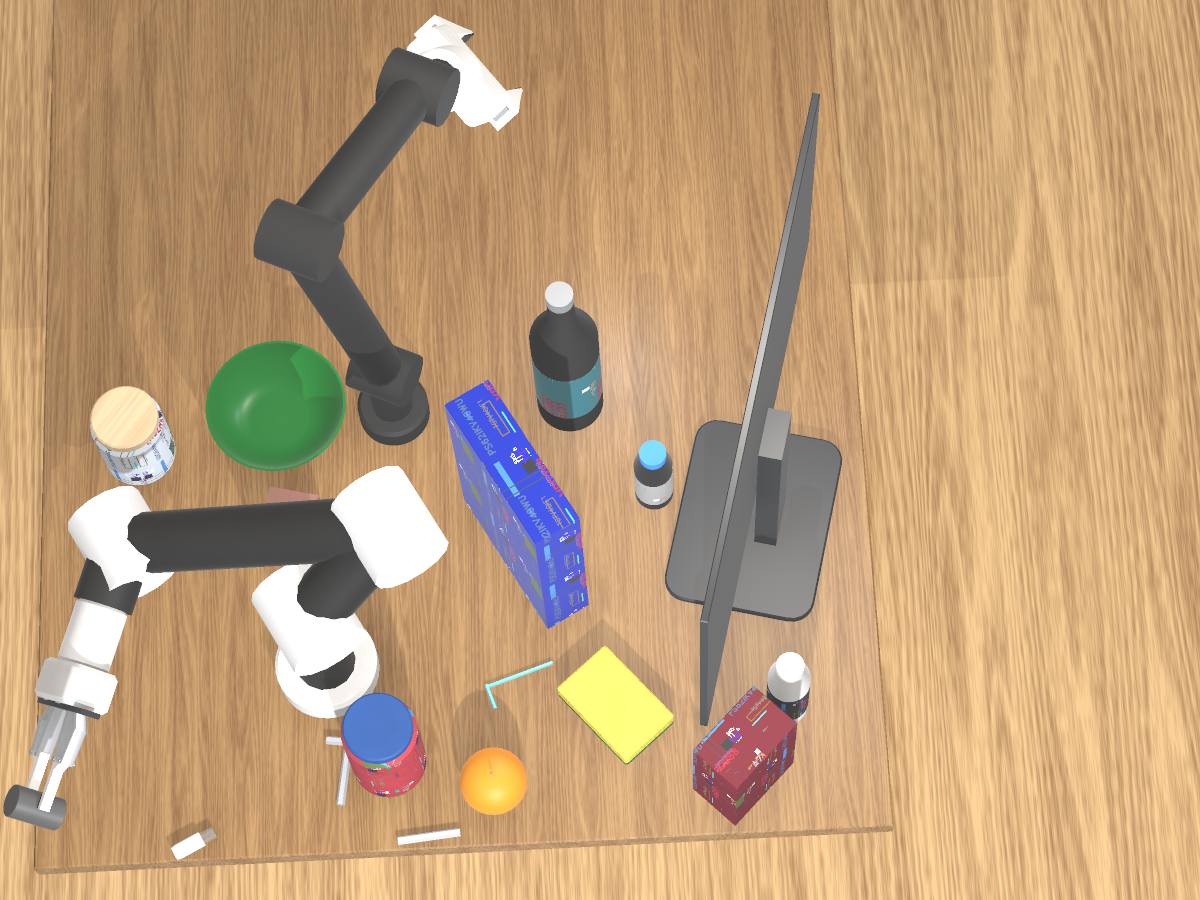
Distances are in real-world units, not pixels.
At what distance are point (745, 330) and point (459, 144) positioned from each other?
41.6cm

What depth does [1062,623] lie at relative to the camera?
4385 millimetres

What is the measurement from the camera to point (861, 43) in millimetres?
4728

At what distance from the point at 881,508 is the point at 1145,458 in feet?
1.279

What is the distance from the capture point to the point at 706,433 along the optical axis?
11.584 ft

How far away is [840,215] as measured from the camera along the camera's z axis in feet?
11.928

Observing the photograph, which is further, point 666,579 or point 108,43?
point 108,43

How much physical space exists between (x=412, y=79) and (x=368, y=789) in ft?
2.624

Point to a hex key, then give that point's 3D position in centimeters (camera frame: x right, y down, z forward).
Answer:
(511, 678), at (-9.8, 25.4, 343.9)

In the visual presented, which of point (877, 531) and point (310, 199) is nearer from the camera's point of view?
point (310, 199)

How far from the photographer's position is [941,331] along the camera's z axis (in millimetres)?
4552

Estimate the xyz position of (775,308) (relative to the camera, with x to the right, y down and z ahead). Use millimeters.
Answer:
(174, -140, 3065)

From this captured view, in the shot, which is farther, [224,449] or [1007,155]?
[1007,155]

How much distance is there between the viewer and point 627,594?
3.475m

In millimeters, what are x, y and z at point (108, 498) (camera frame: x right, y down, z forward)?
(-527, 52, 3317)

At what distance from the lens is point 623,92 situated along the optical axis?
3.703 m

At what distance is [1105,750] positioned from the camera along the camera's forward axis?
4.316 meters

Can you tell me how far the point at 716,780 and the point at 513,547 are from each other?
13.31 inches
